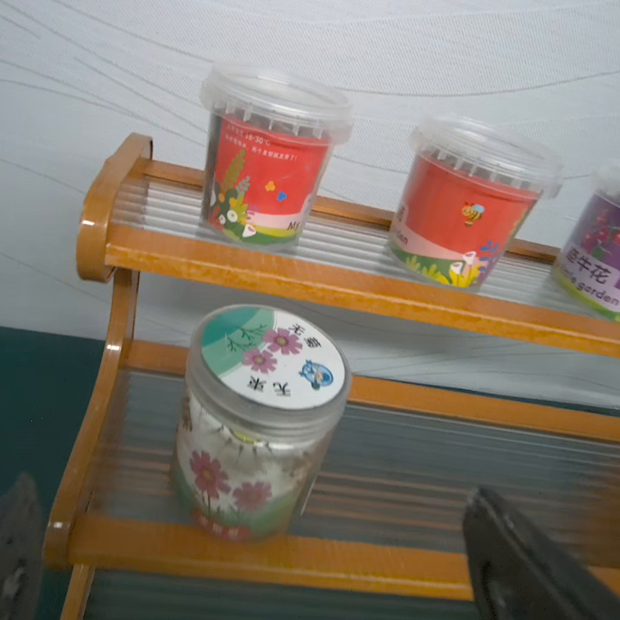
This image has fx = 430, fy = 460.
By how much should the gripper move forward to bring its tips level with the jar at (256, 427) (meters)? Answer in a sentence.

Along where the gripper points, the separation between its tips and the jar at (256, 427) is 0.077m.

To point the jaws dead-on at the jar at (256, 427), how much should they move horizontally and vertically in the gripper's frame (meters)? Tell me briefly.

The gripper should go 0.001m to the right and 0.056m down.

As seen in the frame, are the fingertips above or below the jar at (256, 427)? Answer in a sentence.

In the frame, the fingertips are below the jar at (256, 427).

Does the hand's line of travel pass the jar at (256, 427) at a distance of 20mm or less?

No.

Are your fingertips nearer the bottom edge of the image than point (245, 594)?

No.

